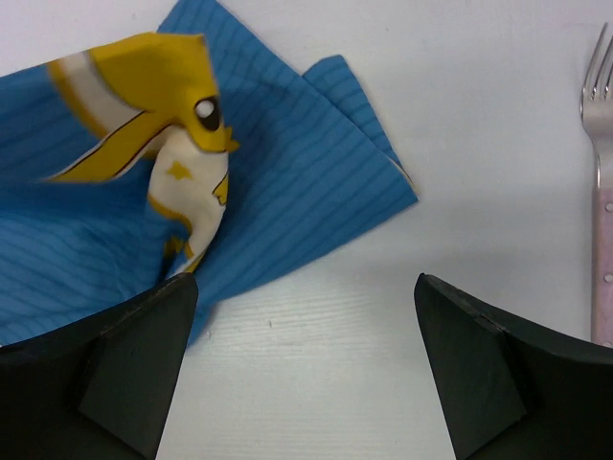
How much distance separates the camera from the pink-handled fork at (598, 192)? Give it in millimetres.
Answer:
From the lens, the pink-handled fork at (598, 192) is about 242 mm away.
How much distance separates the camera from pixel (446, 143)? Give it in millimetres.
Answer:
From the lens, pixel (446, 143) is about 261 mm away.
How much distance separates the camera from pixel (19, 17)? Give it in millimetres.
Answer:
From the lens, pixel (19, 17) is about 319 mm away.
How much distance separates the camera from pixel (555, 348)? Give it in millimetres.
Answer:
From the lens, pixel (555, 348) is about 73 mm away.
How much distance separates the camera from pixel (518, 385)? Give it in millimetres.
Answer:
From the lens, pixel (518, 385) is about 75 mm away.
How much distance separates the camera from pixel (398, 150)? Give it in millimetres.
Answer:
From the lens, pixel (398, 150) is about 267 mm away.
